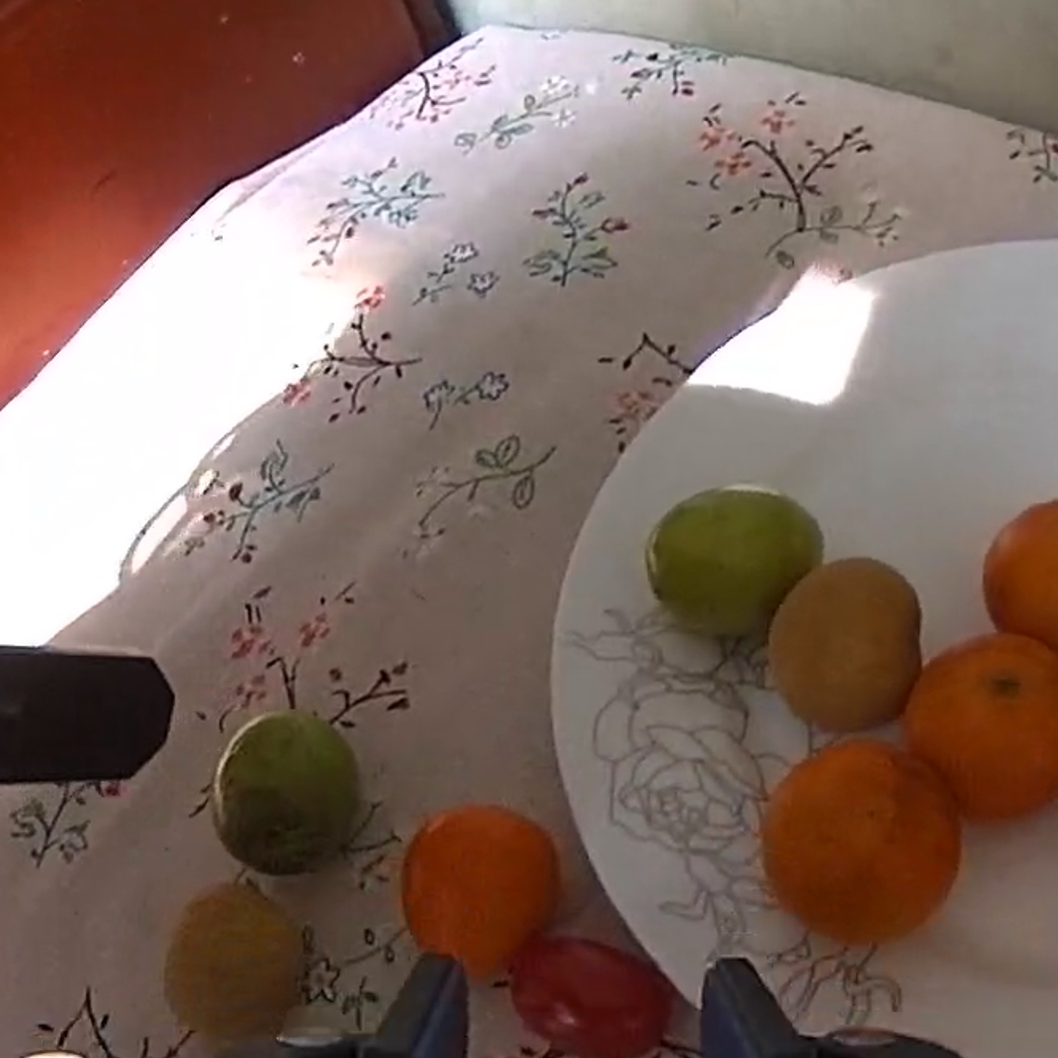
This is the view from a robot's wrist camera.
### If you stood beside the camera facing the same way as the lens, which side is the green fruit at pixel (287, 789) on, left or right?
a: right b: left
b

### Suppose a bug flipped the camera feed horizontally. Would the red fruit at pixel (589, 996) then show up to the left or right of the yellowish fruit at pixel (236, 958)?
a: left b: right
a

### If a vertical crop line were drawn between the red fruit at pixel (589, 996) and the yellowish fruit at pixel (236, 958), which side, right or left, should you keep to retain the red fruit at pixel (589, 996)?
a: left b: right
b

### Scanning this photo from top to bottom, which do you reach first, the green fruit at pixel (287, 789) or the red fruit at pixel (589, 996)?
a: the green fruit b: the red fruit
a

